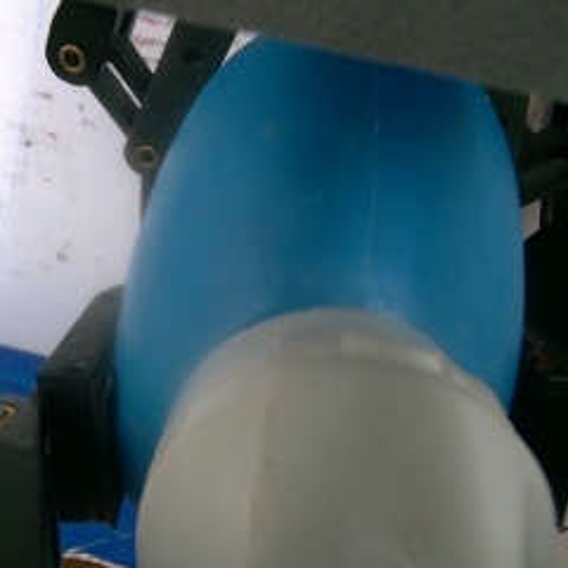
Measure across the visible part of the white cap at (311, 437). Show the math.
True span: about 3.8 cm
Edge pixels: (162, 437), (517, 437)
Span in pixels = 517 - 162 = 355 px
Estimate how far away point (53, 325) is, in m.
0.363
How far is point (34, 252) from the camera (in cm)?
34.8
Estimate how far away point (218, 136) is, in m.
0.071
